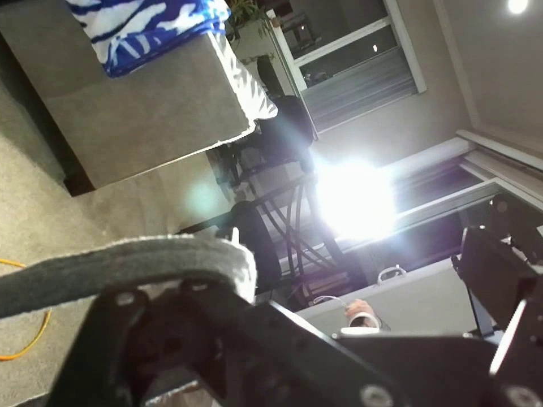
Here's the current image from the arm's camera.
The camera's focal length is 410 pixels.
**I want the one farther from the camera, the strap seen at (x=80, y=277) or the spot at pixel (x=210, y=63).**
spot at pixel (x=210, y=63)

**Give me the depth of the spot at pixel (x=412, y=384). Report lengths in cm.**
8.2

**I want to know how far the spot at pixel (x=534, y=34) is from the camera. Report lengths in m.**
2.543

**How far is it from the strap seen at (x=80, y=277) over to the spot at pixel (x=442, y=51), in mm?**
4356

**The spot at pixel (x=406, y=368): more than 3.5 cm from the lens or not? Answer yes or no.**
yes

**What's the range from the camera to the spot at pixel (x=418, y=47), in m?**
3.908

